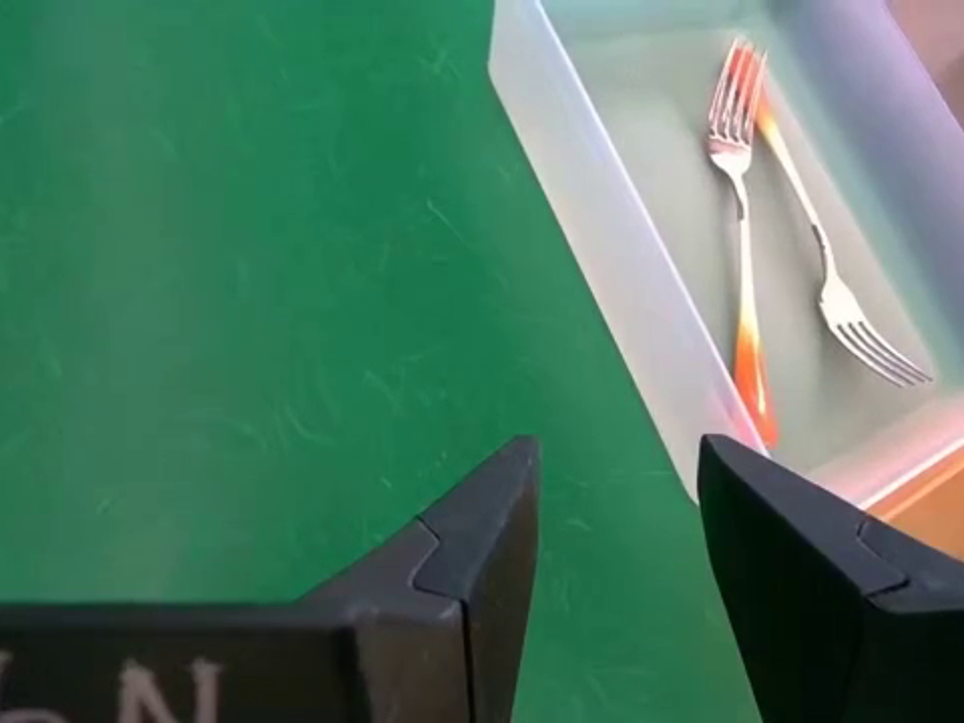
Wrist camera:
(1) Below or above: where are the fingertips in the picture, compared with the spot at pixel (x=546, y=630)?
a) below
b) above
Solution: b
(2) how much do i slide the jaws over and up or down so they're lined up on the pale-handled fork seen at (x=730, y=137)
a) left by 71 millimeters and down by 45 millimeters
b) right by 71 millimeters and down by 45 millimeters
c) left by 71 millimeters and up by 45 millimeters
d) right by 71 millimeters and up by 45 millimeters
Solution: d
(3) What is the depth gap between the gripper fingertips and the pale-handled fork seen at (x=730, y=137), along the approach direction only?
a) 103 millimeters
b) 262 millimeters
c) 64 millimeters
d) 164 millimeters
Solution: b
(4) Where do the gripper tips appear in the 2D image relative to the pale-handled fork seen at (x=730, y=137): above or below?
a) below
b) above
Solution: a
